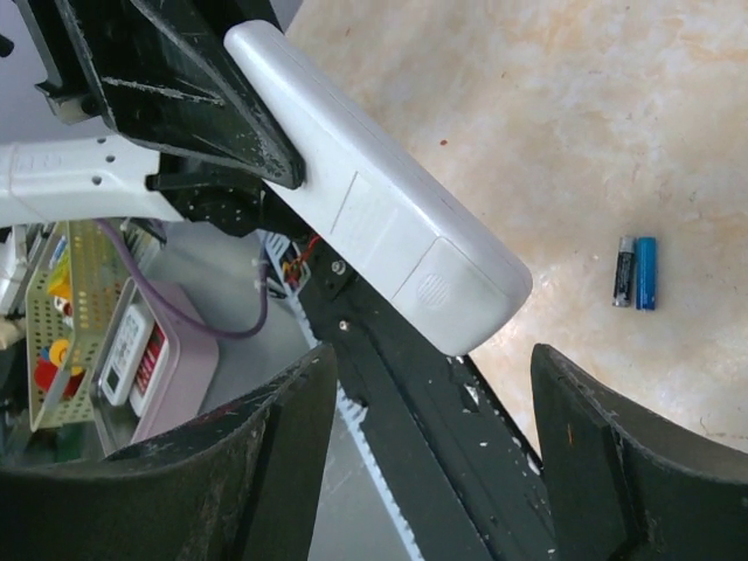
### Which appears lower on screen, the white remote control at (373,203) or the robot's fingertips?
The robot's fingertips.

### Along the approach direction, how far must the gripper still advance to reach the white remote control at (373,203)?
46 millimeters forward.

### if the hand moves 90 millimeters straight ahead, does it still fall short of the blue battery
yes

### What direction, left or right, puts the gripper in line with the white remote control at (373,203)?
Left.

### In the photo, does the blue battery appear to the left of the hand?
no

